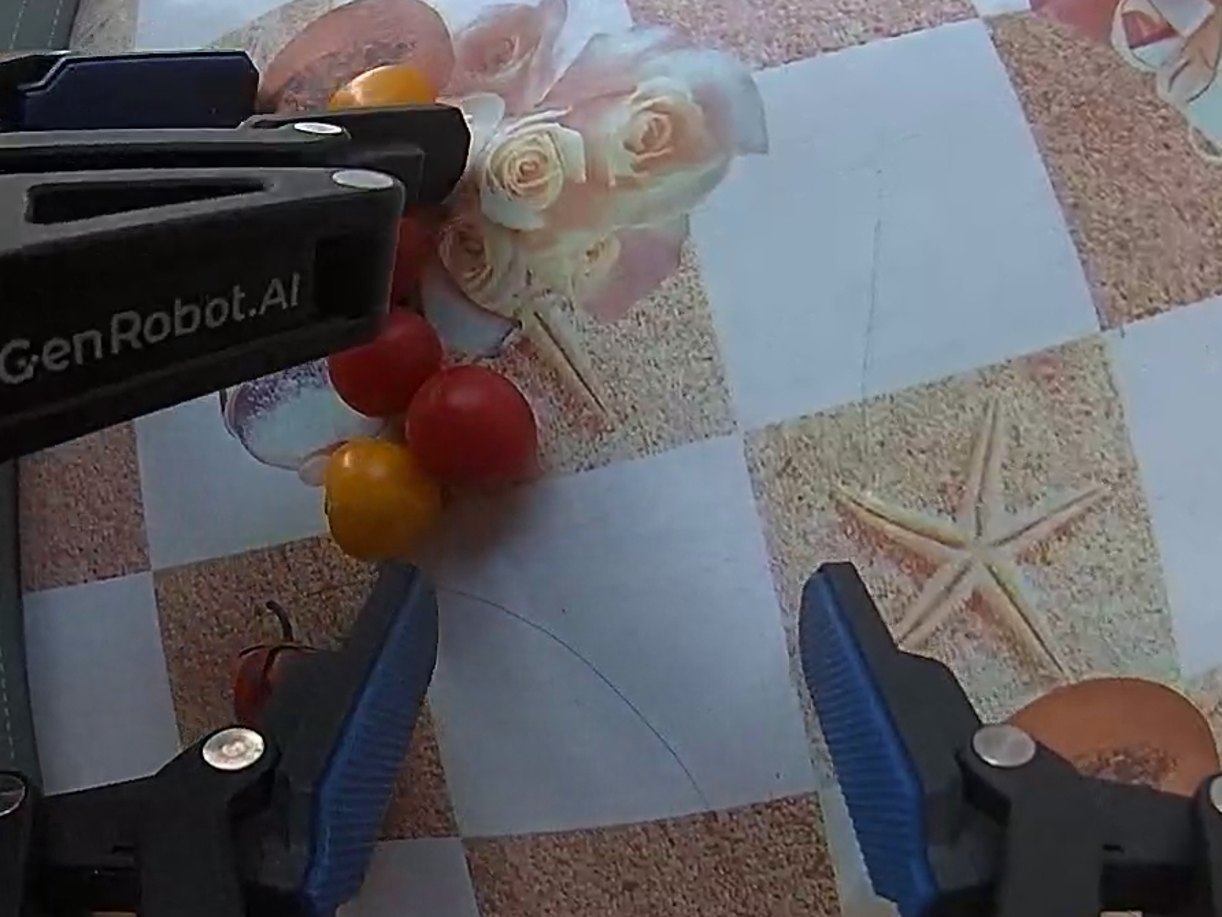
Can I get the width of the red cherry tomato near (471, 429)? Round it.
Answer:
2 cm
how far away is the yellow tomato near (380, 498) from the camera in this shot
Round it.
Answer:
13 cm
